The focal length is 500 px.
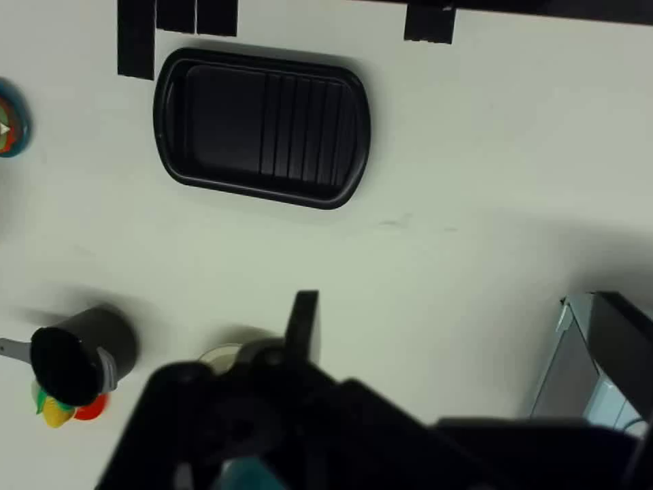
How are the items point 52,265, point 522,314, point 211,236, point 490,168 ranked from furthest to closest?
point 52,265, point 211,236, point 522,314, point 490,168

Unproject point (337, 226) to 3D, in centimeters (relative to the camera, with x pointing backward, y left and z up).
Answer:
(-59.3, -1.4, 2.2)

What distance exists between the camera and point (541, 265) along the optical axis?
1.773 ft

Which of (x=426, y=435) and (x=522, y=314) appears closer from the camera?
(x=426, y=435)

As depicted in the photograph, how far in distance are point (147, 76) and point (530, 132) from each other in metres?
0.441

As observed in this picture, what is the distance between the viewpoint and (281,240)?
0.620 m

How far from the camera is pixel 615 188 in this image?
0.497 metres

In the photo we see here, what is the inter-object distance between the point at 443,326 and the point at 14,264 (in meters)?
0.615

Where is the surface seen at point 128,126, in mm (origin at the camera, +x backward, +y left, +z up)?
(-633, 243, 146)

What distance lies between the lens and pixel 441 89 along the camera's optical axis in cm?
51.7

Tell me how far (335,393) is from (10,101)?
0.723 meters

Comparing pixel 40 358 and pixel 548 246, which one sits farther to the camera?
pixel 40 358

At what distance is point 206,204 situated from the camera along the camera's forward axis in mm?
634

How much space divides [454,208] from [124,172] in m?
0.417

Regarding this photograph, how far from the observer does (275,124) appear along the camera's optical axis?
1.869ft

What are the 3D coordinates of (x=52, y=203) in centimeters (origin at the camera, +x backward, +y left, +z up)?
(-70.0, 37.1, 5.7)

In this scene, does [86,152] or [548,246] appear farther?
[86,152]

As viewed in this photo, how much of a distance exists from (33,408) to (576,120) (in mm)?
885

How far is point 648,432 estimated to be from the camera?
3.24 inches

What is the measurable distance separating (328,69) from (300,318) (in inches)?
17.35

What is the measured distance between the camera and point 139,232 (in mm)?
674

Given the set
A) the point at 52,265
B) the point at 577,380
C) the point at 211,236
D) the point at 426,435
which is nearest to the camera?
the point at 426,435

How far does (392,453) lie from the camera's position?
8.0cm
